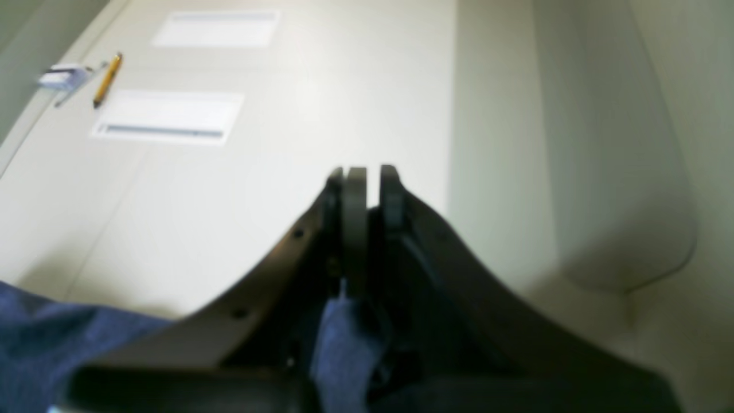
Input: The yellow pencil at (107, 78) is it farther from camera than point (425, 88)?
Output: yes
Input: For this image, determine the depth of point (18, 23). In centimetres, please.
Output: about 51.7cm
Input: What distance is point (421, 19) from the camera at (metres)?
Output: about 0.518m
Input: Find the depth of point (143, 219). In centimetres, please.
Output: about 39.7cm
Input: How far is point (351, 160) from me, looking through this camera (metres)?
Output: about 0.404m
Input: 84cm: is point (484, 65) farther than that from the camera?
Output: no
